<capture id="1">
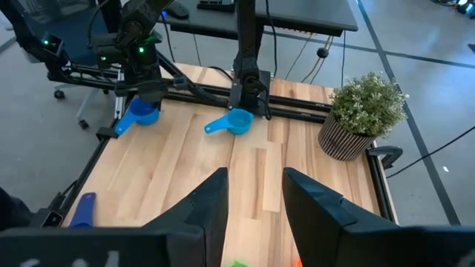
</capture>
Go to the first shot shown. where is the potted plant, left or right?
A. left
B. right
B
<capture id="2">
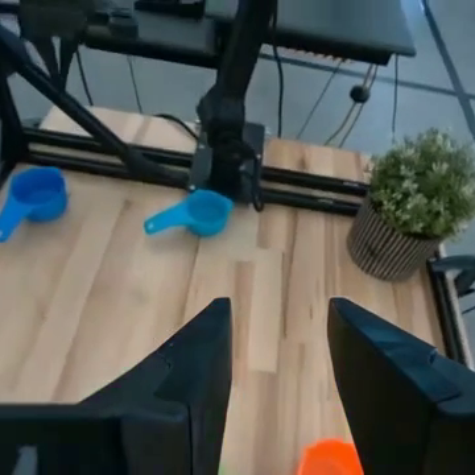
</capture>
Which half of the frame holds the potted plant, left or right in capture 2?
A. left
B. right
B
